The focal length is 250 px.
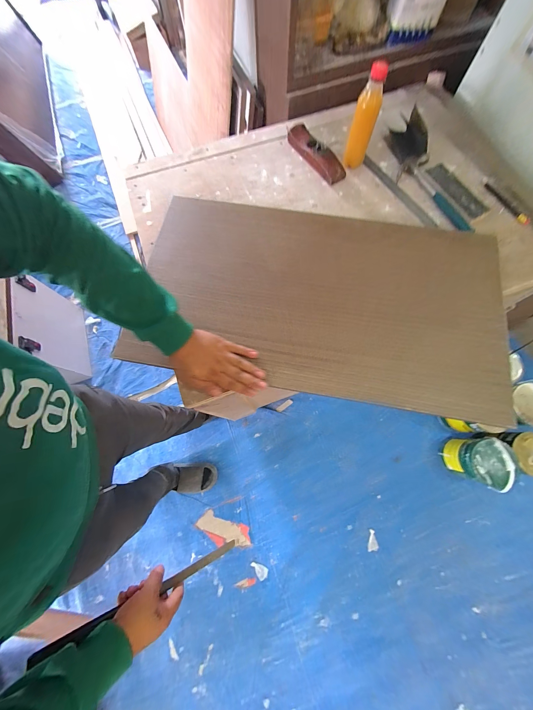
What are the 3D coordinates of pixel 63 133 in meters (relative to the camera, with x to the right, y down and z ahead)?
(-1.511, -1.653, 1.853)

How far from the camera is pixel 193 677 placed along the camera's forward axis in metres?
0.920

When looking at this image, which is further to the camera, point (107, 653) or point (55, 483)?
point (107, 653)

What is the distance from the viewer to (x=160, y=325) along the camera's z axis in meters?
0.385

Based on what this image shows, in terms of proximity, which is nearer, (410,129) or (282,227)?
(282,227)

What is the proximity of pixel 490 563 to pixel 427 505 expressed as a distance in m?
0.307

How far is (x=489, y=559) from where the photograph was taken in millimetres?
1032

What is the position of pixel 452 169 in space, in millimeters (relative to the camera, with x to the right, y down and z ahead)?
(459, -457, 613)

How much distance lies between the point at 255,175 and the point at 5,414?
687 millimetres

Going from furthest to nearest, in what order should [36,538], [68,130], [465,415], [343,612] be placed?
[68,130]
[343,612]
[465,415]
[36,538]

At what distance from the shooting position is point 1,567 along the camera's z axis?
195 millimetres

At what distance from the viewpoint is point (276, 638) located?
0.950m

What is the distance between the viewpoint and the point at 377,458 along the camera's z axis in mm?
1140

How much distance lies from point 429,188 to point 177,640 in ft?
5.560

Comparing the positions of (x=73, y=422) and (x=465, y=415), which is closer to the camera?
(x=73, y=422)

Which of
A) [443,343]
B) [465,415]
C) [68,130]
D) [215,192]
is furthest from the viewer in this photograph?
[68,130]

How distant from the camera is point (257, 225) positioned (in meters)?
0.569

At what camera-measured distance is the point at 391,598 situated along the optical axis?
3.248 feet

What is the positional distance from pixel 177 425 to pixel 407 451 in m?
1.037

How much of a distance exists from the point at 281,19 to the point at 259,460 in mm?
1476

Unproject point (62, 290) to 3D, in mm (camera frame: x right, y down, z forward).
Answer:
(-1154, -365, 1406)

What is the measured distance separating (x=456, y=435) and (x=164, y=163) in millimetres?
1501

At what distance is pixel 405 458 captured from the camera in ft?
3.786
